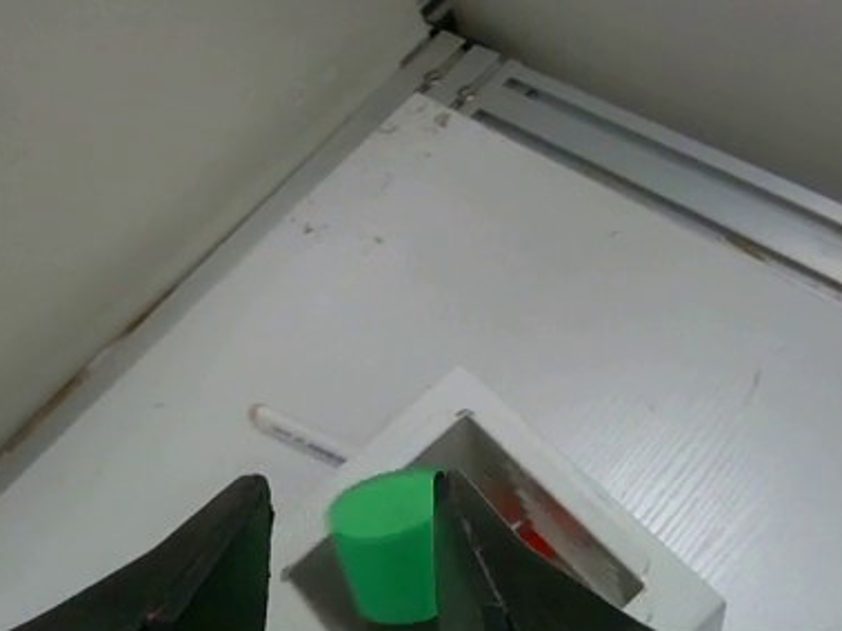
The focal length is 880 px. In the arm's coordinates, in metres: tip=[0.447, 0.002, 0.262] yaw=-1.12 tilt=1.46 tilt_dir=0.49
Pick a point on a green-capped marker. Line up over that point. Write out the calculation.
Green-capped marker: at (387, 543)
Going straight down, the gripper lands at: (371, 516)
Gap right in the picture ~ 0.002 m
Gap up in the picture ~ -0.004 m
Picture right, in the arm's axes = (cos(yaw), sin(yaw)) = (cos(-1.12), sin(-1.12)) = (0.436, -0.900)
Picture up, in the arm's axes = (-sin(yaw), cos(yaw)) = (0.900, 0.436)
Move = gap right * picture right + gap up * picture up = 0.002 * (0.436, -0.900) + (-0.004) * (0.900, 0.436) = (-0.003, -0.004) m
Target = tip + move = (0.447, 0.002) + (-0.003, -0.004) = (0.444, -0.002) m
Distance to move = sqrt((-0.003)**2 + (-0.004)**2) = 0.005 m
Already lined up (within 0.02 m)? 0.005 < 0.02, so yes
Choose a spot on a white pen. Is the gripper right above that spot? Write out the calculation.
White pen: at (301, 436)
Going straight down, the gripper lands at: (371, 516)
Gap right in the picture ~ -0.114 m
Gap up in the picture ~ 0.150 m
Picture right, in the arm's axes = (cos(yaw), sin(yaw)) = (cos(-1.12), sin(-1.12)) = (0.436, -0.900)
Picture up, in the arm's axes = (-sin(yaw), cos(yaw)) = (0.900, 0.436)
Move = gap right * picture right + gap up * picture up = -0.114 * (0.436, -0.900) + 0.150 * (0.900, 0.436) = (0.085, 0.168) m
Target = tip + move = (0.447, 0.002) + (0.085, 0.168) = (0.532, 0.170) m
Distance to move = sqrt(0.085**2 + 0.168**2) = 0.188 m
Lined up (within 0.02 m)? 0.188 >= 0.02, so no
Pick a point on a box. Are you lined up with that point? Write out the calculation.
Box: at (645, 563)
Going straight down, the gripper lands at: (371, 516)
Gap right in the picture ~ 0.043 m
Gap up in the picture ~ 0.022 m (as if seen from straight overhead; perspective puts the point's pixel below the landing spot)
Picture right, in the arm's axes = (cos(yaw), sin(yaw)) = (cos(-1.12), sin(-1.12)) = (0.436, -0.900)
Picture up, in the arm's axes = (-sin(yaw), cos(yaw)) = (0.900, 0.436)
Move = gap right * picture right + gap up * picture up = 0.043 * (0.436, -0.900) + 0.022 * (0.900, 0.436) = (0.039, -0.029) m
Target = tip + move = (0.447, 0.002) + (0.039, -0.029) = (0.486, -0.027) m
Distance to move = sqrt(0.039**2 + (-0.029)**2) = 0.049 m
Lined up (within 0.02 m)? 0.049 >= 0.02, so no
